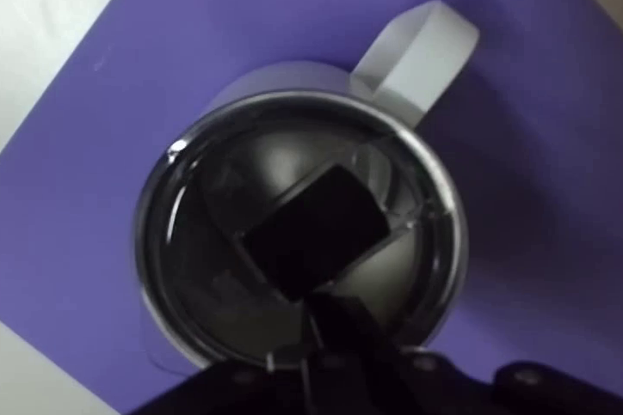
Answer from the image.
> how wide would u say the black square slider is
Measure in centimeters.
2.4
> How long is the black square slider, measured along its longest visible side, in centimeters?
3.6
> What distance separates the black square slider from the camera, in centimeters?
16.7
